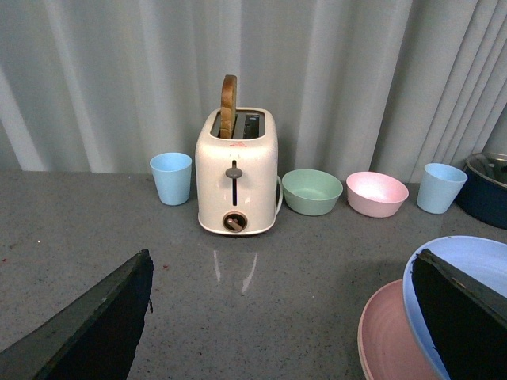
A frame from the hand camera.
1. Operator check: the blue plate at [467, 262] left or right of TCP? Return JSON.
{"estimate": "right"}
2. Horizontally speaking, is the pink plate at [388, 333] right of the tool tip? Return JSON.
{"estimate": true}
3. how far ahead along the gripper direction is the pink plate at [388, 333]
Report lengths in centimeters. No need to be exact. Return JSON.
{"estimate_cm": 17}
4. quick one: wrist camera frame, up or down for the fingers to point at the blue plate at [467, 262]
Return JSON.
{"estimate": "down"}
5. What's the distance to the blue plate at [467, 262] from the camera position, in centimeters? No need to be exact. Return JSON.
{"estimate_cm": 35}
